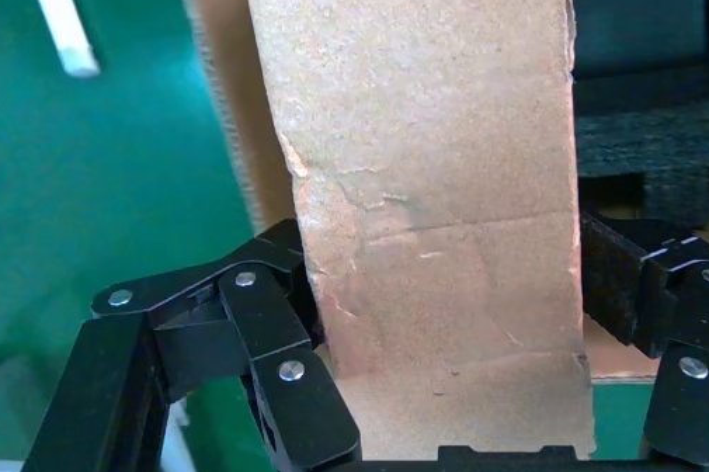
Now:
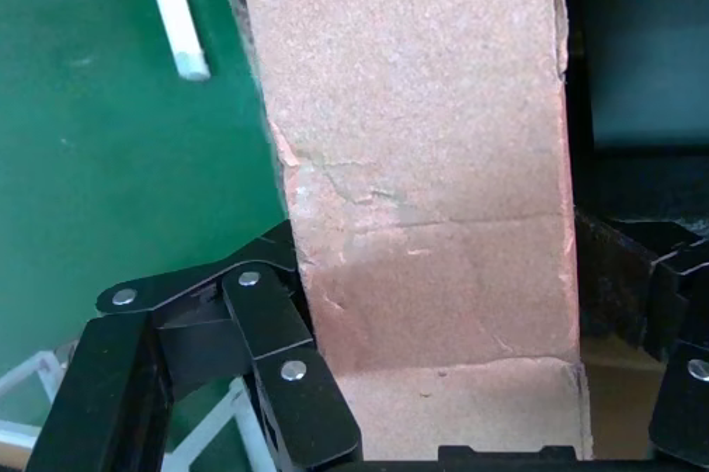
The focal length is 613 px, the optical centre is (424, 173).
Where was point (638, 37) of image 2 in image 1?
out of view
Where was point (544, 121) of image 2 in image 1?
moved
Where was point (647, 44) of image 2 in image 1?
out of view
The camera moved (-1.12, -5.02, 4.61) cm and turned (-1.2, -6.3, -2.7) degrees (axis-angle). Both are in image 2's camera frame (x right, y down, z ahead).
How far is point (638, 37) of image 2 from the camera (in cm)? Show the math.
Match in image 1: out of view, so can't triangulate
Depth ≈ 30.3 cm
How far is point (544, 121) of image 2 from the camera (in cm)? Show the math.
Match in image 1: it moved, so can't triangulate
Depth ≈ 10.7 cm
